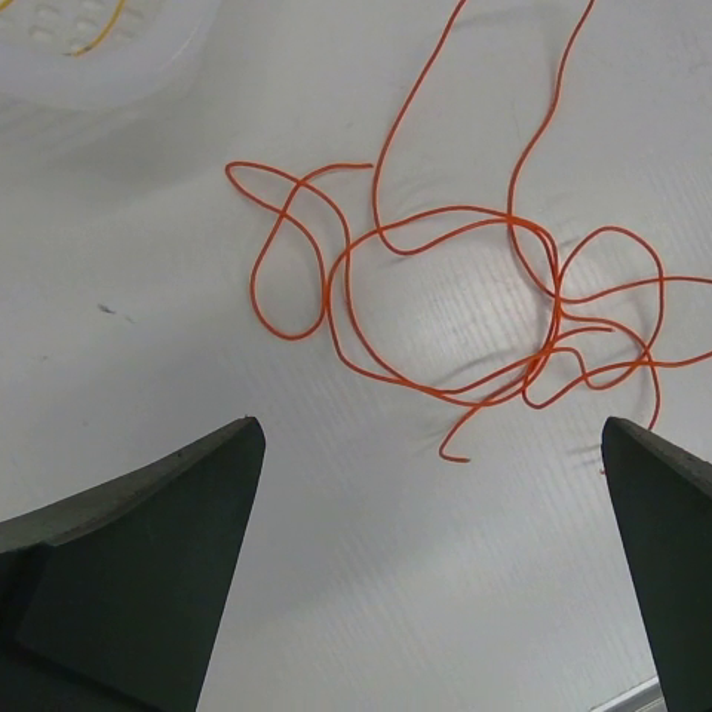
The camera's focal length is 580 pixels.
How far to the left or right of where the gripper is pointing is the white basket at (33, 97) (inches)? 6.3 in to the left.
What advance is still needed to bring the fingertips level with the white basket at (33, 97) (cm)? 16.7 cm.
